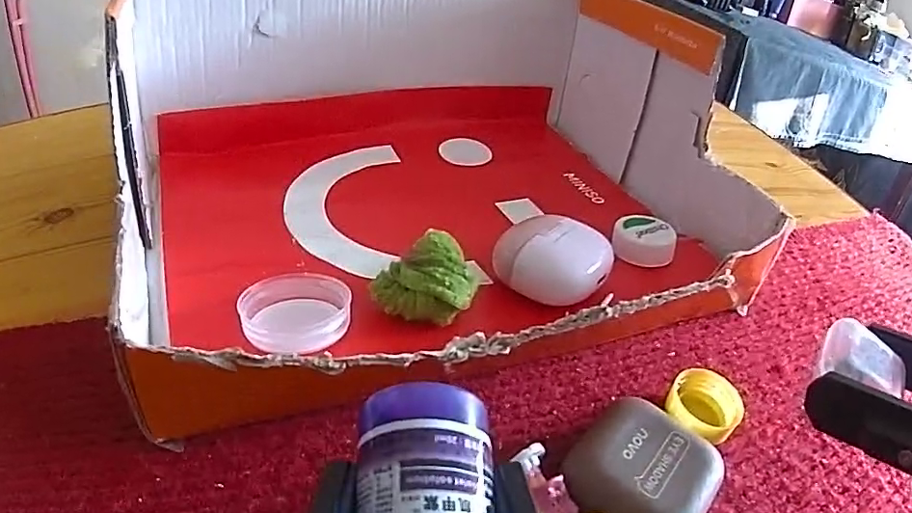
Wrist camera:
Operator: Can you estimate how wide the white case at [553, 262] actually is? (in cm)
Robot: 4.6
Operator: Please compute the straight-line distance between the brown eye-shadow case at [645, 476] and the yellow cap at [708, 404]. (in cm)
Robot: 5.8
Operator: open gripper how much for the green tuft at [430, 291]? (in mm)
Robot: 35
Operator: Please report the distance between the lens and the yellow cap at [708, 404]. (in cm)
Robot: 20.9
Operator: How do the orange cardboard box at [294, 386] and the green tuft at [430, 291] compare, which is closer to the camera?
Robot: orange cardboard box
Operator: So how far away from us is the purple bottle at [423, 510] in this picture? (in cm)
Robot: 10.2
